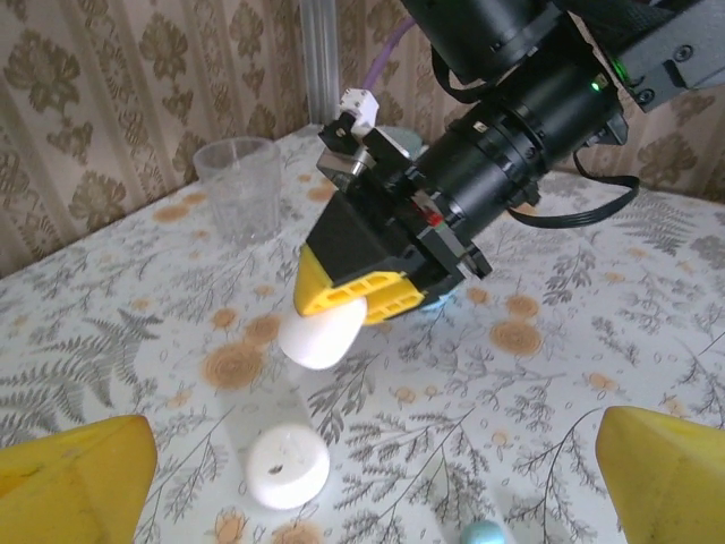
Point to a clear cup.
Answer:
[239, 186]

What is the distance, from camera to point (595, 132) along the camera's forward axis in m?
0.229

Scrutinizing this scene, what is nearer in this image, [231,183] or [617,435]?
[617,435]

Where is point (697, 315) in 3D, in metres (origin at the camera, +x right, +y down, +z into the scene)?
(0.280, 0.036, 0.370)

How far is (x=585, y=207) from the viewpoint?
1.708 feet

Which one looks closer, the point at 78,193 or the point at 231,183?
the point at 231,183

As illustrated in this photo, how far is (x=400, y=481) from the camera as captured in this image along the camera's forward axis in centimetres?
25.8

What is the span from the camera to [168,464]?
268 mm

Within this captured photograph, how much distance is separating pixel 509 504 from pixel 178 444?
20.3 centimetres

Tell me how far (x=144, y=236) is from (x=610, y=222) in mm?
517

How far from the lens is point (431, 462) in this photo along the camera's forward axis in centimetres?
26.7

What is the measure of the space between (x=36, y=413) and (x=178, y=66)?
0.424m

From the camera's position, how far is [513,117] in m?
0.221

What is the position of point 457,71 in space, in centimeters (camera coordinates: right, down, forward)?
(4.7, -10.4, 22.8)

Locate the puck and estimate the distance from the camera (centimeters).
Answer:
(288,465), 24.5 centimeters

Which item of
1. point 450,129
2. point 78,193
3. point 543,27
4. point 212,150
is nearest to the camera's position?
point 543,27

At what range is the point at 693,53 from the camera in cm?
18.2

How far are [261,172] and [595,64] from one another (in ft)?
0.982

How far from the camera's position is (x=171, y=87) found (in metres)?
0.538
